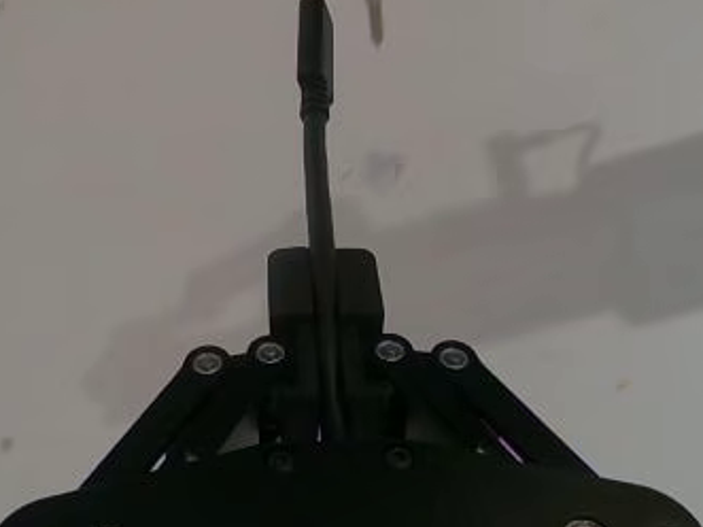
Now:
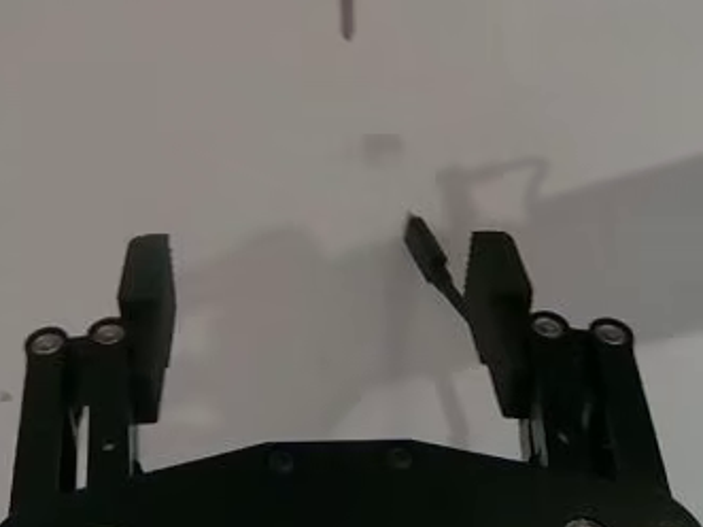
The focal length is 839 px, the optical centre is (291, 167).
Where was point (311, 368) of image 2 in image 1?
hidden
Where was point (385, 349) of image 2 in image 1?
hidden
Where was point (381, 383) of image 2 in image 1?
hidden
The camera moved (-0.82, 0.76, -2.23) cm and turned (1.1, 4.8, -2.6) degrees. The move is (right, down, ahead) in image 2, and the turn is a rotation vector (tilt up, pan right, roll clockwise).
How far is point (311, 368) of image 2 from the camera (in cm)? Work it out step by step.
Match in image 1: hidden, so can't triangulate
Estimated depth: about 34.3 cm
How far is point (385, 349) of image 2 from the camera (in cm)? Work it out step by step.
Match in image 1: hidden, so can't triangulate
Estimated depth: about 34.0 cm
